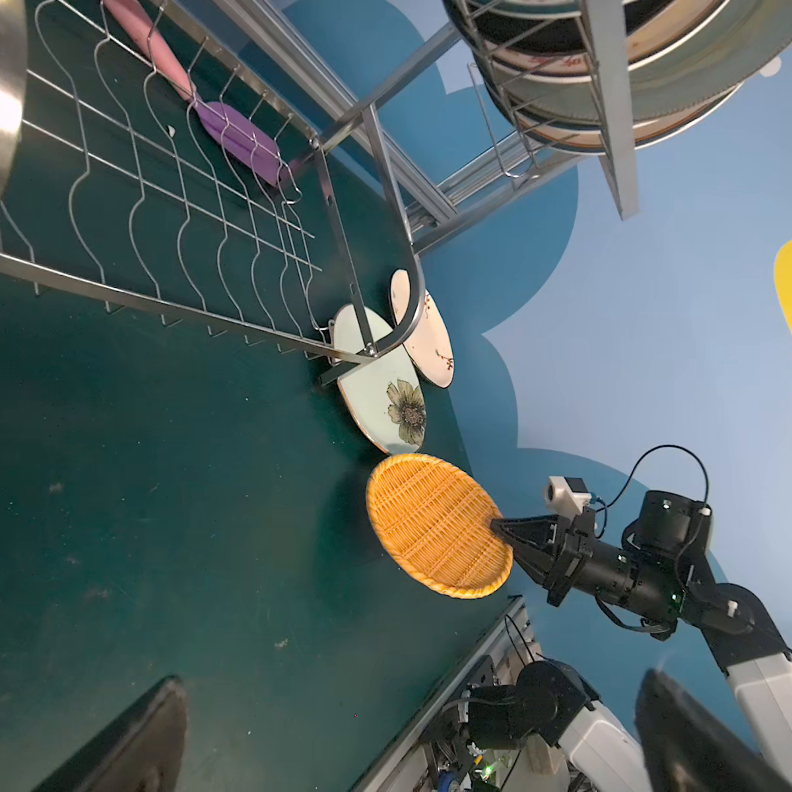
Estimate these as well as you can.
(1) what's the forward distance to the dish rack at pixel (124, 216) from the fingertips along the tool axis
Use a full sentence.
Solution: The dish rack at pixel (124, 216) lies ahead of the gripper tips, along the gripper axis, by 31.2 cm.
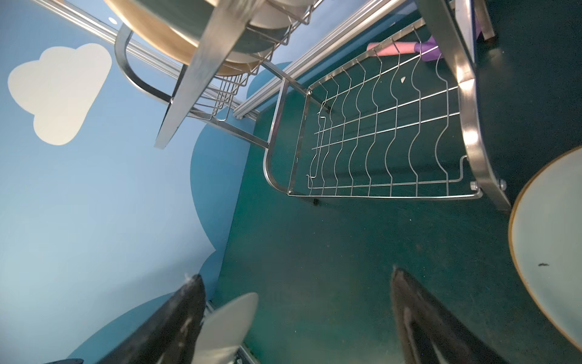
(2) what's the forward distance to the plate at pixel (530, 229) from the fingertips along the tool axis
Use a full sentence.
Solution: The plate at pixel (530, 229) lies ahead of the gripper tips, along the gripper axis, by 9.1 cm.
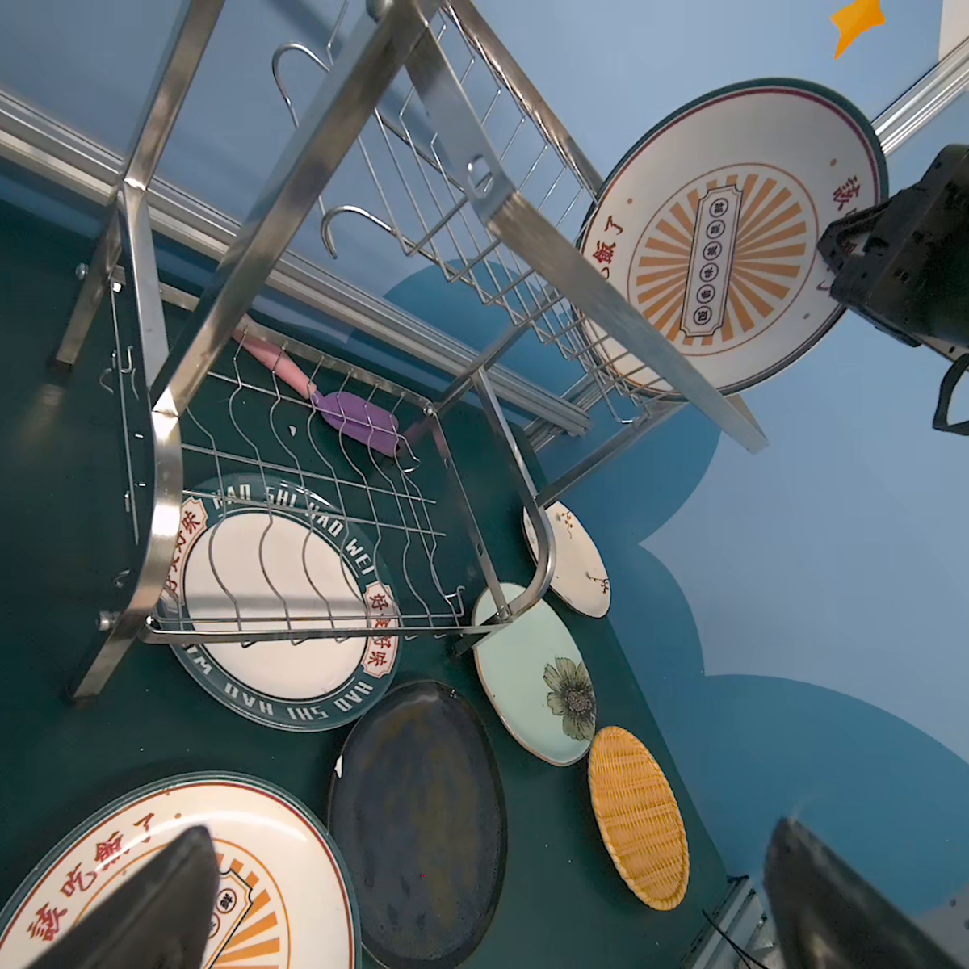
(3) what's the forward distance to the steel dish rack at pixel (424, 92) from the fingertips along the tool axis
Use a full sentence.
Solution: The steel dish rack at pixel (424, 92) lies ahead of the gripper tips, along the gripper axis, by 13.5 cm.
